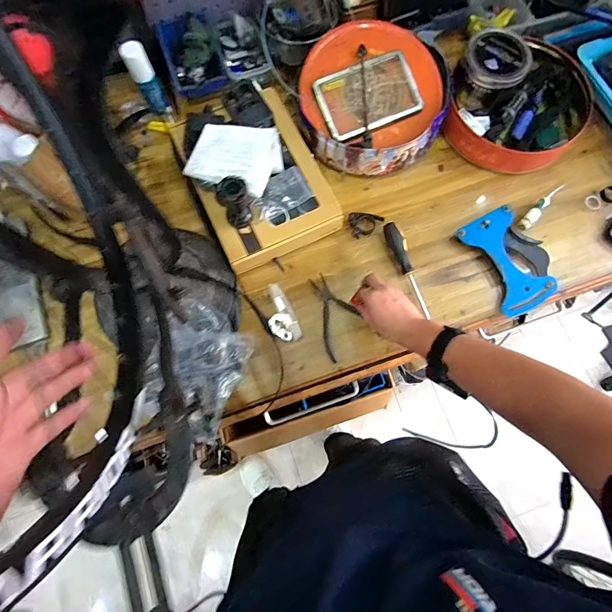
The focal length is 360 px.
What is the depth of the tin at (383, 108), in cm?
69.8
